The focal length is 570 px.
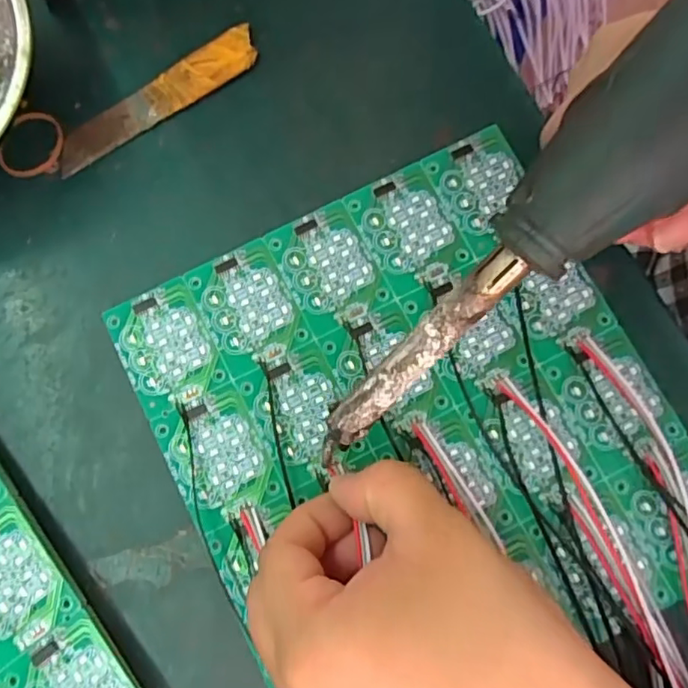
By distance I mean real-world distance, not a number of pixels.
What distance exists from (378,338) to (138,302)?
102 mm

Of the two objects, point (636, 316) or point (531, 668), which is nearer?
point (531, 668)

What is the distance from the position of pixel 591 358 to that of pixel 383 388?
0.101m

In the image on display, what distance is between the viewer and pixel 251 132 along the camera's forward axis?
0.823 feet

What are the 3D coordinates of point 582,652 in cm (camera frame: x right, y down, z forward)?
(6.2, 8.2, 16.4)

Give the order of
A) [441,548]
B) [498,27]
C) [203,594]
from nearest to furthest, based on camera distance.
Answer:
[441,548]
[203,594]
[498,27]

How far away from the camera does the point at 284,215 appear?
0.809 ft

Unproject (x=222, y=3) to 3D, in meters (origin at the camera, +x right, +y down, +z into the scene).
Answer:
(-0.058, -0.159, 0.260)

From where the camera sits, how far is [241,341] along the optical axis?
23.5cm

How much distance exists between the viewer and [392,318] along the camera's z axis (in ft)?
0.799

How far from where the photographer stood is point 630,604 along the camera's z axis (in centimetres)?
23.3

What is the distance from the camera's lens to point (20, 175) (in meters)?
0.236

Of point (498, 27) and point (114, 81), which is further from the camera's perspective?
point (498, 27)

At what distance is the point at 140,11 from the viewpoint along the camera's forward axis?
0.256 meters

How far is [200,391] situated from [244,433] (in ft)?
0.081

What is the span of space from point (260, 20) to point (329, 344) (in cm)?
15.5

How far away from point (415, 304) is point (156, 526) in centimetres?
13.8

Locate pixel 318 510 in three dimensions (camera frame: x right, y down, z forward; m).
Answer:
(-0.011, 0.061, 0.211)

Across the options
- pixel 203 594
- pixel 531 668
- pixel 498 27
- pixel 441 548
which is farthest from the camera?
pixel 498 27

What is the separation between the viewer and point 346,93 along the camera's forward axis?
0.851 ft

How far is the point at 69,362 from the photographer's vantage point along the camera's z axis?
226mm

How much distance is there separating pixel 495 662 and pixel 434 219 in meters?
0.166

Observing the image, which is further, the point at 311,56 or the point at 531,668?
the point at 311,56
